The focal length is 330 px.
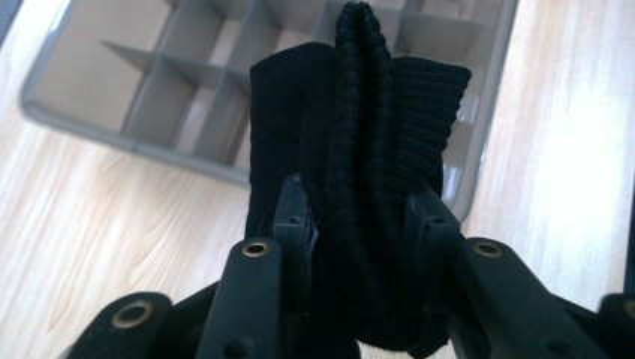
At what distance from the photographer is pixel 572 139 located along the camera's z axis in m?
0.247

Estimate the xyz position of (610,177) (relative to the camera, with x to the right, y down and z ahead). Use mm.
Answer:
(216, -2, 238)

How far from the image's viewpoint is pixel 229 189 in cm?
27.7

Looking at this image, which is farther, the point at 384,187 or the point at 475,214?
the point at 475,214

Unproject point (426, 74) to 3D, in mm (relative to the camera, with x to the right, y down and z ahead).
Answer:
(31, -30, 93)

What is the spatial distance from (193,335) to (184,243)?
229mm

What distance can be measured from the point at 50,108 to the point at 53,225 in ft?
0.380

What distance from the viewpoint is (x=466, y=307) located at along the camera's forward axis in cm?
6.6

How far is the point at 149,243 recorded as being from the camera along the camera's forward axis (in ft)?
0.909

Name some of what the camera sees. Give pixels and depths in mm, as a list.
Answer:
- folded black knitted sock (360, 142): 92 mm

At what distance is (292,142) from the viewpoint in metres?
0.110

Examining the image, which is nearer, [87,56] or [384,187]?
[384,187]

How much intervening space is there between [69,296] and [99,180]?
0.337 feet

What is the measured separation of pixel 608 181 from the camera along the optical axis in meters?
0.238

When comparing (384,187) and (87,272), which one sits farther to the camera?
(87,272)

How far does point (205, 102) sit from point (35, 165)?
6.96 inches

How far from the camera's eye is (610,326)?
0.057m

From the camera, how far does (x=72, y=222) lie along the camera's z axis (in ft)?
0.953
